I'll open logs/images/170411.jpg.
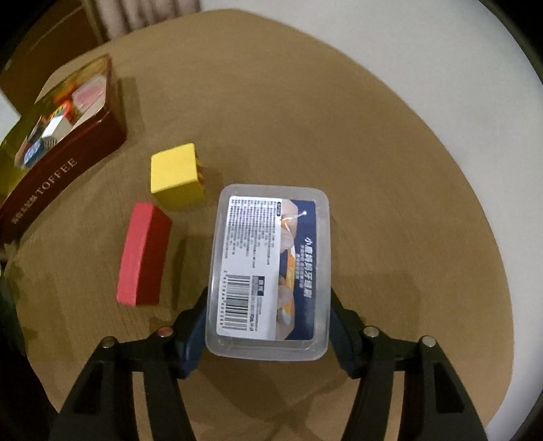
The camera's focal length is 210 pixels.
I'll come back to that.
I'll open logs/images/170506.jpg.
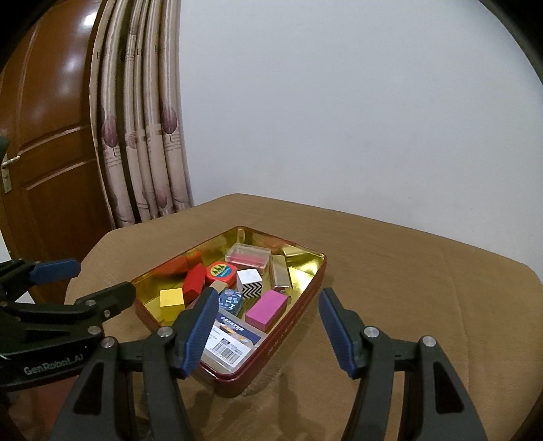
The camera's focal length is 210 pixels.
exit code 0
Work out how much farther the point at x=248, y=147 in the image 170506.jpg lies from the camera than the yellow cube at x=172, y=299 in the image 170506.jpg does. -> approx. 47.9 cm
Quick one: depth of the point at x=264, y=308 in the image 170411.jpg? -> approx. 9.0 cm
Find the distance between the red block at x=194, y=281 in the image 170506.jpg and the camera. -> approx. 30.1 cm
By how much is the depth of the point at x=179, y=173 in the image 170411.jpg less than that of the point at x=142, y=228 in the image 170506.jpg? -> 34.5 cm
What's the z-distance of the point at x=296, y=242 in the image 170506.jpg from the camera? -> approx. 48.6 cm
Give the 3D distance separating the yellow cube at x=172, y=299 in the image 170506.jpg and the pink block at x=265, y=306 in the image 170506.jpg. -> approx. 13.0 cm
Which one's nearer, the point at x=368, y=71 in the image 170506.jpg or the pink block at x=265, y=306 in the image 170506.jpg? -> the pink block at x=265, y=306 in the image 170506.jpg
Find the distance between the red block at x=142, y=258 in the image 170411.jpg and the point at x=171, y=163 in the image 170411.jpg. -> approx. 7.1 cm
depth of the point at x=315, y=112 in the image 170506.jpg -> approx. 55.1 cm
